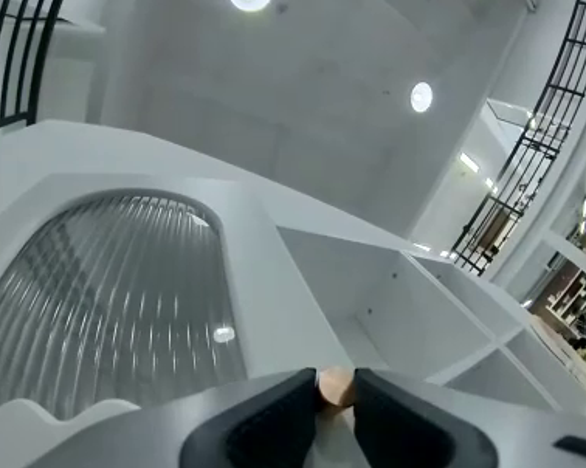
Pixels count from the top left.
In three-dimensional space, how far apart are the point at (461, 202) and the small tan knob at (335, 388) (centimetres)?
approximately 778.5 centimetres
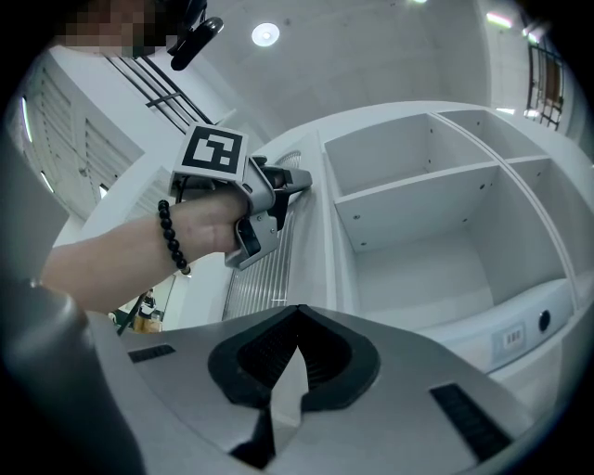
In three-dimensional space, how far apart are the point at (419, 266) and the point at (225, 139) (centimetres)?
approximately 49.2 centimetres
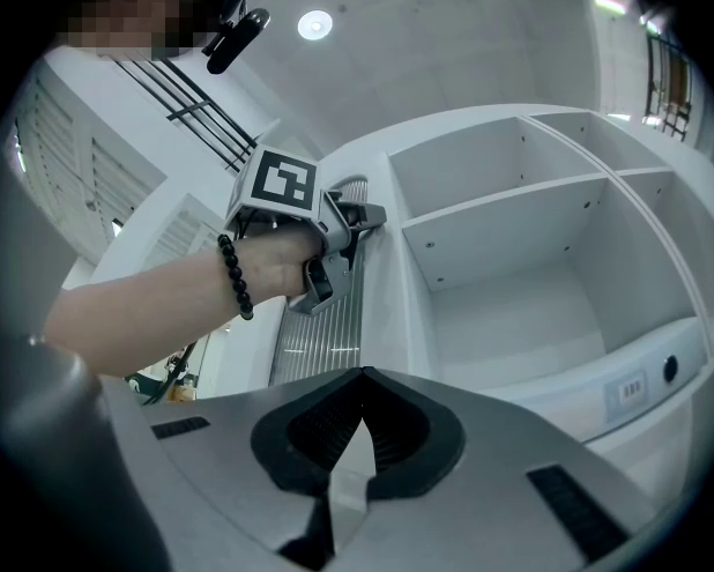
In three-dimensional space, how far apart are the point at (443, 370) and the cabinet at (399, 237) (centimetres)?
approximately 30.5 centimetres
